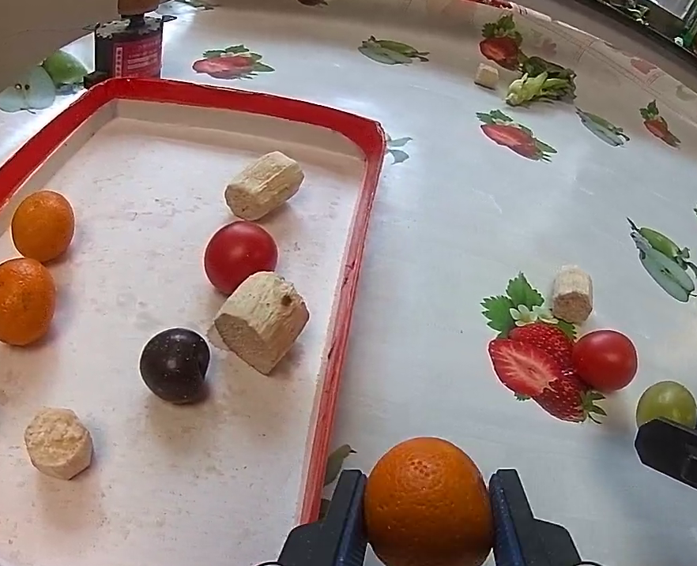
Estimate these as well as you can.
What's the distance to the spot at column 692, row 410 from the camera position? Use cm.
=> Close to 15.0 cm.
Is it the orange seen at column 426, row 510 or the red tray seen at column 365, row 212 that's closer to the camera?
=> The orange, I think.
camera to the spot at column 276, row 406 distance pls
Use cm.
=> 18.5 cm, roughly.
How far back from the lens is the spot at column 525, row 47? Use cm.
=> That's 58.7 cm.
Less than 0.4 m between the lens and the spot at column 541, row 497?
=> Yes.
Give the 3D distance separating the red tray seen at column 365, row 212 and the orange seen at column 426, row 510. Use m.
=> Roughly 0.168 m in a straight line.
